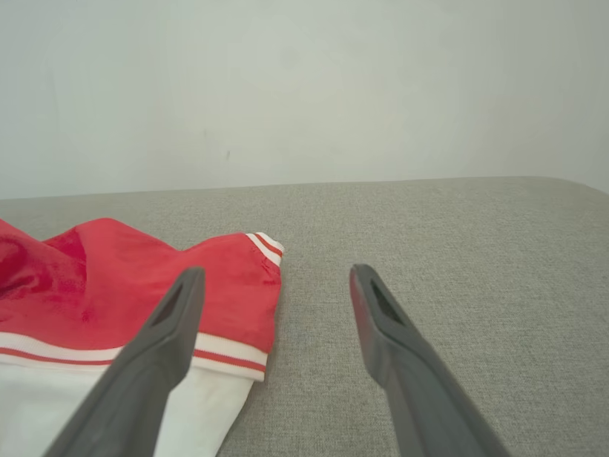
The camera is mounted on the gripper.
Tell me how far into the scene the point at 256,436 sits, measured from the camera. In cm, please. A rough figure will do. 17
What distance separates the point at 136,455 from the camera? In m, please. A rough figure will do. 0.06
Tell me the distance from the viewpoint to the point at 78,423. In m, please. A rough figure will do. 0.06
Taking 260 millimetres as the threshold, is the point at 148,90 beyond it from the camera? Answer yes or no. Yes.
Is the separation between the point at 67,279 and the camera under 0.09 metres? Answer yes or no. No.
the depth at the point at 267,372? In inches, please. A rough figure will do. 8
